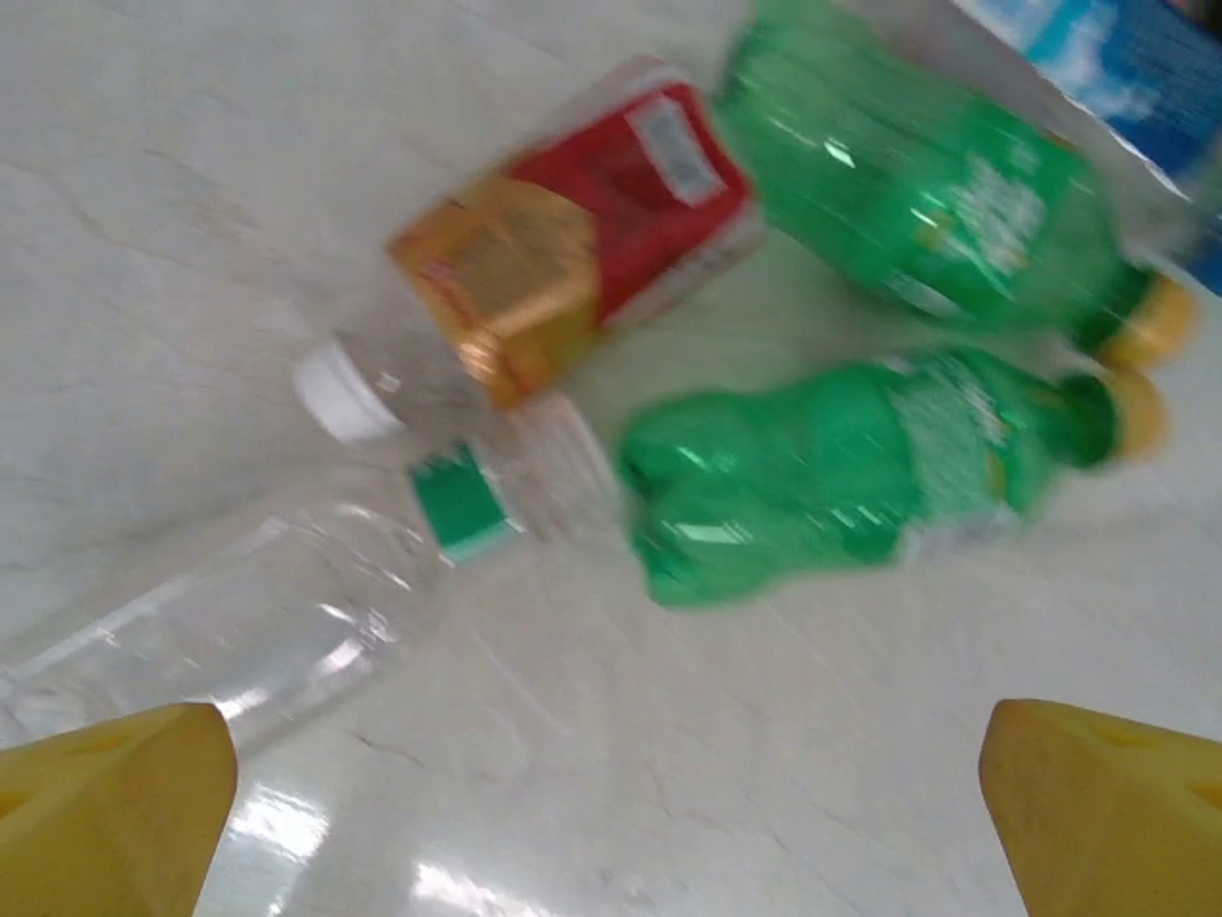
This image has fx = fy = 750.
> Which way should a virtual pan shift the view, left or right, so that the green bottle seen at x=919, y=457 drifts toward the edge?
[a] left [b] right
a
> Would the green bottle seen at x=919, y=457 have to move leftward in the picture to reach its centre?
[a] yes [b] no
a
